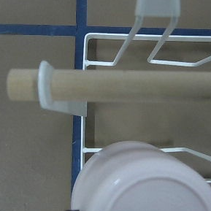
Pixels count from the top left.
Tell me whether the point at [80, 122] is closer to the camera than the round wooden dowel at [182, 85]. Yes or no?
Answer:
No
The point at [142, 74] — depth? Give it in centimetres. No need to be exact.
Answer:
The depth of the point at [142, 74] is 14 cm.
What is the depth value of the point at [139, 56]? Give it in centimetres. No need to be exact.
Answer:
From the lens, the point at [139, 56] is about 31 cm away.
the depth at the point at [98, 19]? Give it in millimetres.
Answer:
The depth of the point at [98, 19] is 317 mm.
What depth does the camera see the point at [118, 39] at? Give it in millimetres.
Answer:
In camera coordinates, the point at [118, 39] has a depth of 313 mm.
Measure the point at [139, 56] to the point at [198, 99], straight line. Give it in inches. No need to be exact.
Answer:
The distance separating the point at [139, 56] and the point at [198, 99] is roughly 7 in.
